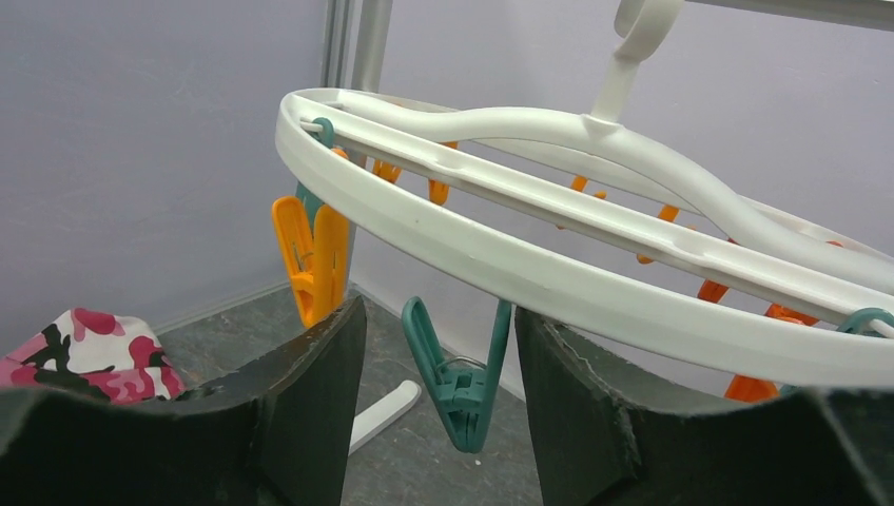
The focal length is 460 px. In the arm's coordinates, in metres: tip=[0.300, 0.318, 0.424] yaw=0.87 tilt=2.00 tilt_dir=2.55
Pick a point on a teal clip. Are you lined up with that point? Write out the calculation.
Teal clip: at (458, 390)
Where the gripper would land if it went straight down: (433, 330)
Error right in the image ≈ 0.011 m
Error up in the image ≈ -0.014 m
Image right, in the arm's axes = (cos(yaw), sin(yaw)) = (cos(0.87), sin(0.87)) = (0.645, 0.764)
Image up, in the arm's axes = (-sin(yaw), cos(yaw)) = (-0.764, 0.645)
Move = error right × image right + error up × image up = 0.011 × (0.645, 0.764) + (-0.014) × (-0.764, 0.645) = (0.018, -0.001) m
New position = tip + move = (0.300, 0.318) + (0.018, -0.001) = (0.318, 0.317) m
Distance to move = √(0.018² + (-0.001)²) = 0.018 m
Lined up (within 0.02 m)? 0.018 < 0.02, so yes
